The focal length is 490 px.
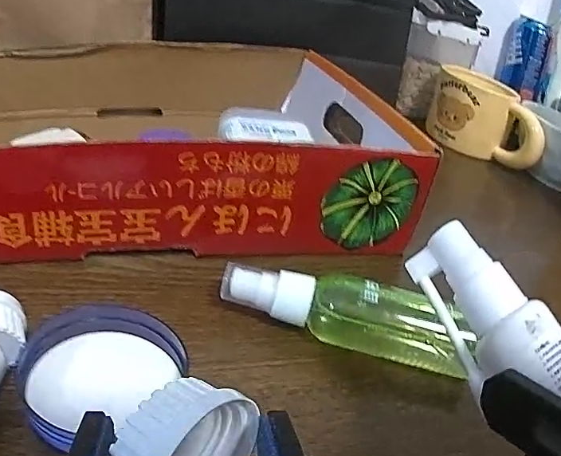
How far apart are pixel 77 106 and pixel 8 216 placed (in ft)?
0.740

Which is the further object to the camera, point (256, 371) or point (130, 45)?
point (130, 45)

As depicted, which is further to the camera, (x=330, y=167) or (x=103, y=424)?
(x=330, y=167)

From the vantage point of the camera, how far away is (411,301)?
215 millimetres

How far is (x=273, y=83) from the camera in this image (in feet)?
1.467

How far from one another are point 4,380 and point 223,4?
0.381m

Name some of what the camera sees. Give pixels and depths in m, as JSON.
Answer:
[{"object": "yellow mug", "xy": [478, 109], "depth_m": 0.469}, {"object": "green spray bottle", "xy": [355, 314], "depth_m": 0.209}, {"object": "purple-rimmed lid", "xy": [100, 377], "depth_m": 0.180}, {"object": "red cardboard box", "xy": [135, 202], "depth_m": 0.229}]

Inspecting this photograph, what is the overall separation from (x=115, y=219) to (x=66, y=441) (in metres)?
0.117

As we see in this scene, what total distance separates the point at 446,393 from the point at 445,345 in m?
0.024

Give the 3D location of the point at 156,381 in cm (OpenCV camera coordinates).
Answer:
(-4.8, 6.1, 18.4)

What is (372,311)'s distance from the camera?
0.686ft

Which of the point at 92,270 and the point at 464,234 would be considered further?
the point at 92,270

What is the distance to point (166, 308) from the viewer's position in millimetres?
224

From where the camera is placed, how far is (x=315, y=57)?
0.425m

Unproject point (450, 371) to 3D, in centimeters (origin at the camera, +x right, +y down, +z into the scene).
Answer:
(8.2, 6.3, 21.3)

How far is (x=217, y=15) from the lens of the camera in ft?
1.415

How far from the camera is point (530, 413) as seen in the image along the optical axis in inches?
4.44

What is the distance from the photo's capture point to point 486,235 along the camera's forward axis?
1.153 ft
